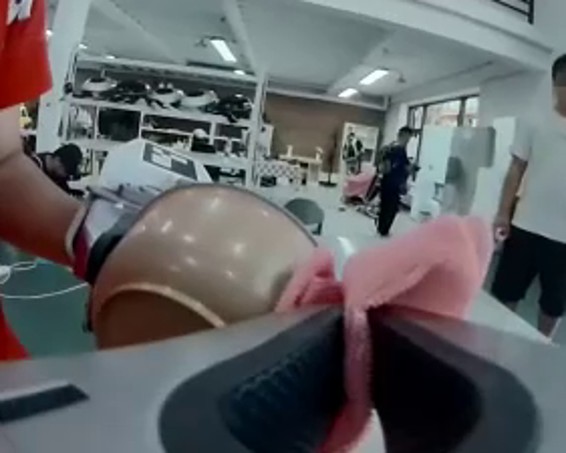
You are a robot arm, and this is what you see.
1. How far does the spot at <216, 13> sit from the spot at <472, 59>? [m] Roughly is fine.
3.67 m.
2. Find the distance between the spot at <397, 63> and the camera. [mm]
4102 mm.
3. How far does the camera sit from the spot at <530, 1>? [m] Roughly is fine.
2.20 m.
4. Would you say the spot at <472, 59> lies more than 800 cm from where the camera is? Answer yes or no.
No.
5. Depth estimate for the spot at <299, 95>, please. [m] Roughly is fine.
5.87 m.
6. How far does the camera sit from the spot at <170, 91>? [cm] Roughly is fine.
278 cm.
